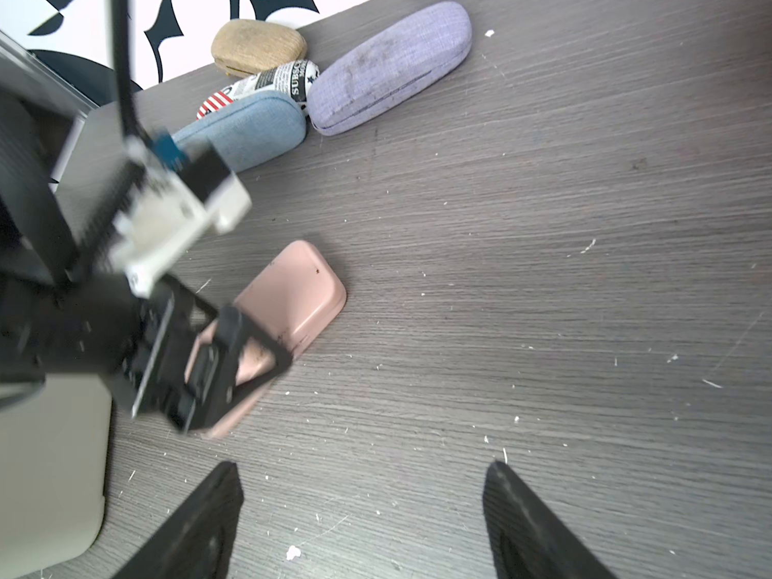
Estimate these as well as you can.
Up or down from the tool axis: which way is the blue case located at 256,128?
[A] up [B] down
A
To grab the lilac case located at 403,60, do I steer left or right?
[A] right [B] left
A
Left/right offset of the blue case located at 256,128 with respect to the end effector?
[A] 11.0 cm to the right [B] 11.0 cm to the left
B
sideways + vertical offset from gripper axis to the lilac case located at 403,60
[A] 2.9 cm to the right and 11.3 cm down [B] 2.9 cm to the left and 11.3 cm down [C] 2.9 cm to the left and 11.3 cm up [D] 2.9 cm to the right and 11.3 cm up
D
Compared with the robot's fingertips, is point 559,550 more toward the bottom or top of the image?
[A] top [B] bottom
B
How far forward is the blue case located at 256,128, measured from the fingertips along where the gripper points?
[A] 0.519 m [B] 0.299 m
B
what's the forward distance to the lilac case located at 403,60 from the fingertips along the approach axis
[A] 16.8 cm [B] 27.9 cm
B
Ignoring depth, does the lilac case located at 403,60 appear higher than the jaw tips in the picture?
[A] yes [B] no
A
